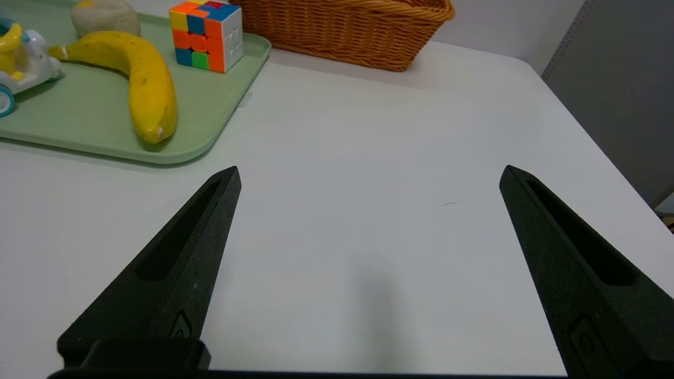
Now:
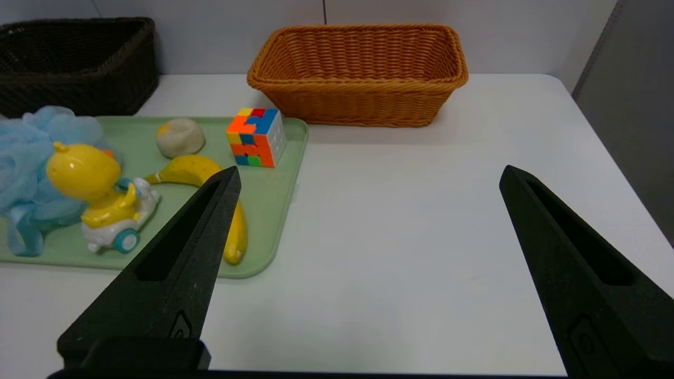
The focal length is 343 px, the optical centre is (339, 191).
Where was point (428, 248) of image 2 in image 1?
[401, 170]
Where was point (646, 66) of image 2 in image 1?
[600, 69]
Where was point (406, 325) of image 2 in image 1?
[373, 238]
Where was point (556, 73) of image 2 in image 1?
[525, 58]
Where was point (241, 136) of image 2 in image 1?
[189, 18]
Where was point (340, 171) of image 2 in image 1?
[304, 90]
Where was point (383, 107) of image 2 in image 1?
[359, 34]
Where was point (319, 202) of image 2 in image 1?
[275, 112]
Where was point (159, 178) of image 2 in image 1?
[66, 52]
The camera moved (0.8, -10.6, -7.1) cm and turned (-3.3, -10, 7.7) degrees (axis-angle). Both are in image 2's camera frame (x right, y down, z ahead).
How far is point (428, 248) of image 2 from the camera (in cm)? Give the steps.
Same point in image 1: (401, 170)
Lens distortion: small
Corrected for the turn = (401, 170) rotated by (3.3, 10, -7.7) degrees = (461, 136)
Shift in y = 136 - 248 = -112 px
Pixels from centre = 136 - 191 = -55 px
Depth = (focal length · move down - pixels from centre · move ahead) / shift = (343 · (-10.6) - (-55) · (-7.1)) / (-112) = (-3635.8 - 390.5) / (-112) = -4026.3 / (-112) = 35.9 cm
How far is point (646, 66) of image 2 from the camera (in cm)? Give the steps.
Same point in image 1: (600, 69)
Lens distortion: small
Corrected for the turn = (600, 69) rotated by (3.3, 10, -7.7) degrees = (694, -23)
Shift in y = -23 - 66 = -89 px
Pixels from centre = -23 - 191 = -214 px
Depth = (focal length · move down - pixels from centre · move ahead) / shift = (343 · (-10.6) - (-214) · (-7.1)) / (-89) = (-3635.8 - 1519.4) / (-89) = -5155.2 / (-89) = 57.9 cm
